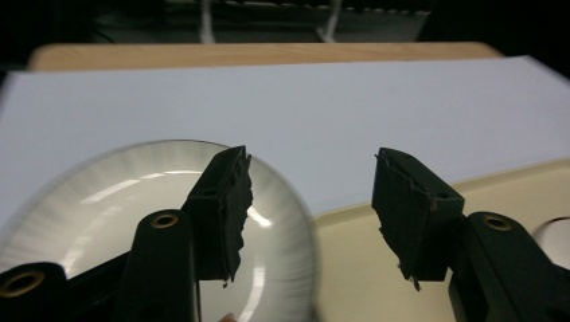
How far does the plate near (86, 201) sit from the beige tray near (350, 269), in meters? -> 0.192 meters.
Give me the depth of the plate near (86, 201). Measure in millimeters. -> 199 millimeters.
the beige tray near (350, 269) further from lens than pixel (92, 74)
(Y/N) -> N.
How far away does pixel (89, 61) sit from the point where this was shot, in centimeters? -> 37.1 centimeters.
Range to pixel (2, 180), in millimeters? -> 221 millimeters.
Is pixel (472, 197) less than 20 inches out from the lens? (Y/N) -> Y.
